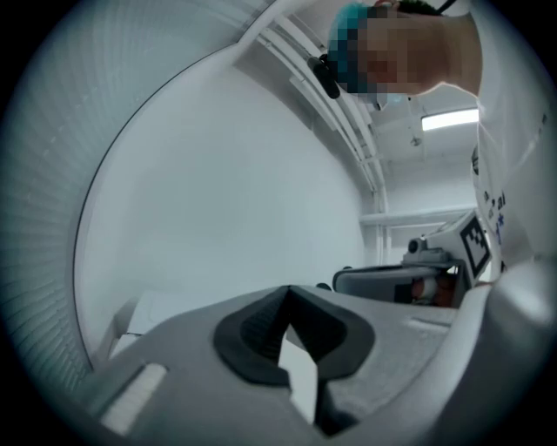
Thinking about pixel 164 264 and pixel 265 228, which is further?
pixel 265 228

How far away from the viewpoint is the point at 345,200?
2002 mm

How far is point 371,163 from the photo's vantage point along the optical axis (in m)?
2.15

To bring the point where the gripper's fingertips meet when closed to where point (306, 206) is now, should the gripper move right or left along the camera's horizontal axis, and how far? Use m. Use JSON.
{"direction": "right", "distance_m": 0.225}

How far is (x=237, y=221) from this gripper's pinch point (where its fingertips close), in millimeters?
674

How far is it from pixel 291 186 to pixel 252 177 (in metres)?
0.39

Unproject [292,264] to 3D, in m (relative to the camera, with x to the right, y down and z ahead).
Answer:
(0.084, 0.343, 1.019)

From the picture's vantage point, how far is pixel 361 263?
247.8cm

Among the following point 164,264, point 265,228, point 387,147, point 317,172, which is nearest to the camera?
point 164,264

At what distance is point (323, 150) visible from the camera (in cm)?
167.0

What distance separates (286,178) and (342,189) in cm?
129.8

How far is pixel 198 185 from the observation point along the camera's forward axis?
590mm

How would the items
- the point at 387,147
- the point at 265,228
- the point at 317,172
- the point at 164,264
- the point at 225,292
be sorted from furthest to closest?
the point at 387,147, the point at 317,172, the point at 265,228, the point at 225,292, the point at 164,264

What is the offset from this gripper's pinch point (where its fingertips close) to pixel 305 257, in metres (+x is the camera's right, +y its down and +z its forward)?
(0.194, 0.266, 1.026)

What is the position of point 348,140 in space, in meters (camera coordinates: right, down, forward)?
(0.994, -1.217, 1.672)

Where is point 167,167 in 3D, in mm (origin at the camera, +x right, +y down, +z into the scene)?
(-543, -255, 479)

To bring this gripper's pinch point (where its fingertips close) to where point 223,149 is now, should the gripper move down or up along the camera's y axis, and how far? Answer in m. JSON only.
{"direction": "up", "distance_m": 0.489}

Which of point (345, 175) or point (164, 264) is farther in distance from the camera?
point (345, 175)

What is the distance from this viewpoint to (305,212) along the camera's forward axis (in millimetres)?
1209

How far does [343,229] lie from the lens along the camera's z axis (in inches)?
72.07

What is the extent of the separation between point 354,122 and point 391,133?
1.15 meters

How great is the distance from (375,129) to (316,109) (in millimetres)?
1322

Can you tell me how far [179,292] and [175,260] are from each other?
15.2 cm

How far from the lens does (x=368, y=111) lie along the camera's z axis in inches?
50.58

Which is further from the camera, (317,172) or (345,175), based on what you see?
(345,175)

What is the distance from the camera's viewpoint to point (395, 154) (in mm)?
2220

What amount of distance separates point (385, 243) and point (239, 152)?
3.25 m
